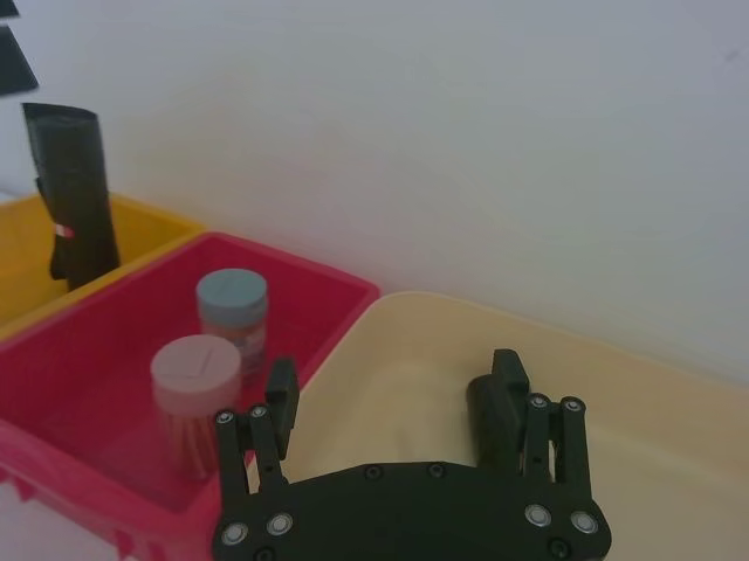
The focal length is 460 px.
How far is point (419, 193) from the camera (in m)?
0.377
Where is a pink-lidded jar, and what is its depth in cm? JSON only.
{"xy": [196, 376], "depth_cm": 25.7}
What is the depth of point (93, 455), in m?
0.299
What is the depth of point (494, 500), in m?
0.103
